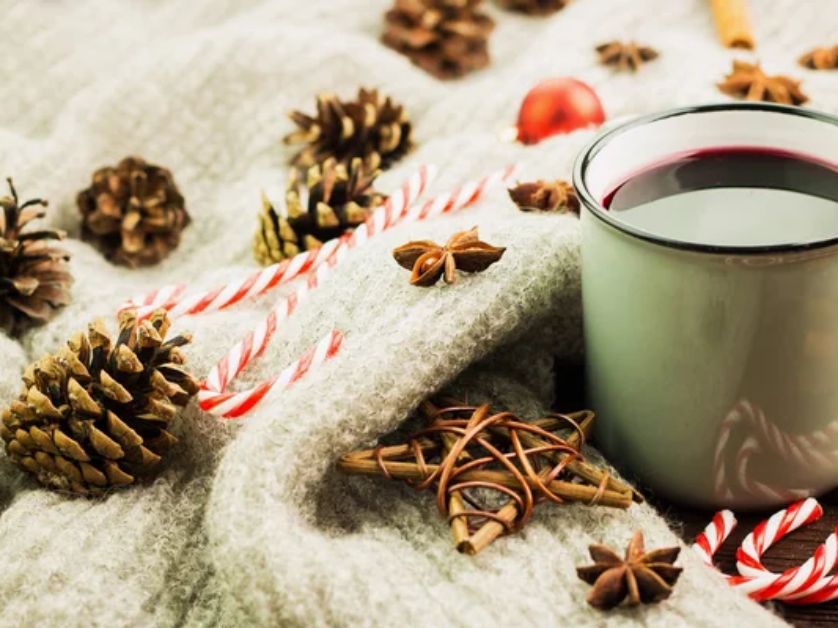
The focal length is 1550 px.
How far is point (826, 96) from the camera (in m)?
0.567
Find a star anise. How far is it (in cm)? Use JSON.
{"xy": [445, 257], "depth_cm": 41.6}
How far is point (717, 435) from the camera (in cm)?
39.1
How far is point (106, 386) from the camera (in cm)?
39.8
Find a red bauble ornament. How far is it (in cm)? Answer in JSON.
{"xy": [558, 109], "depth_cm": 54.1}
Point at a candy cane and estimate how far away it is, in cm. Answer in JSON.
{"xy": [313, 280], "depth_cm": 45.4}
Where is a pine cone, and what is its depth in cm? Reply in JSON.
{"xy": [99, 406], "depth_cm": 40.0}
